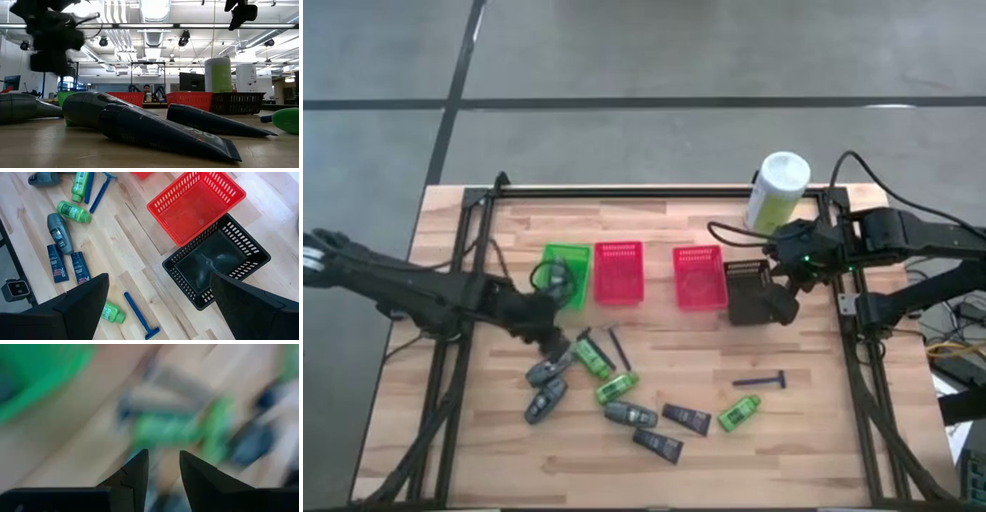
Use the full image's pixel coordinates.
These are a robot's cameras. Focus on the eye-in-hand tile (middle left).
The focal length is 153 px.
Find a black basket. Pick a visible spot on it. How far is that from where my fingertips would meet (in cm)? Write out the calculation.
Where the fingertips would meet: pixel (163, 281), depth ≈ 10.9 cm
Black basket: pixel (217, 263), depth ≈ 31.9 cm
Ahead = object depth − fingertip depth = 31.9 − 10.9 = 21.0 cm
Right of the fingertips ≈ 13.4 cm
Down from the fingertips ≈ -0.2 cm
Straight-line distance = √(ahead² + right² + down²) = √(21.0² + 13.4² + (-0.2)²) = 24.9 cm
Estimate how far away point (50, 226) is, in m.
0.386
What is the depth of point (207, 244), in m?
0.327
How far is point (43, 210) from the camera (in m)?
0.447
